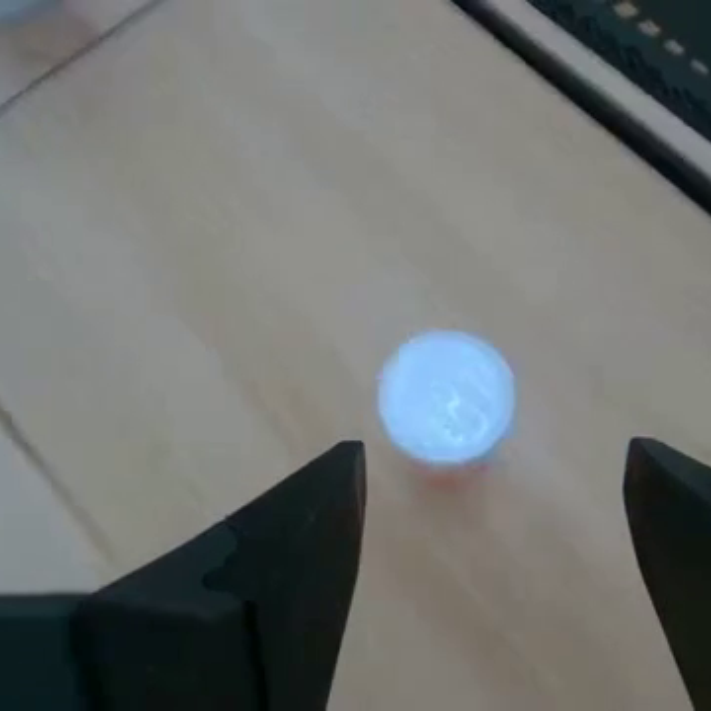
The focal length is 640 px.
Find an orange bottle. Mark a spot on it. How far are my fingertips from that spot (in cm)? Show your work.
Where the fingertips would meet: at (499, 468), depth ≈ 10.9 cm
Orange bottle: at (447, 403), depth ≈ 12.0 cm
Forward = object depth - fingertip depth = 12.0 - 10.9 = 1.1 cm
Right of the fingertips ≈ -0.9 cm
Down from the fingertips ≈ -1.0 cm
Distance = √(forward² + right² + down²) = √(1.1² + (-0.9)² + (-1.0)²) = 1.7 cm
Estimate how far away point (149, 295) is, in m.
0.197
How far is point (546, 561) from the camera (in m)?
0.173
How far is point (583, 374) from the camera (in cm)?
18.7
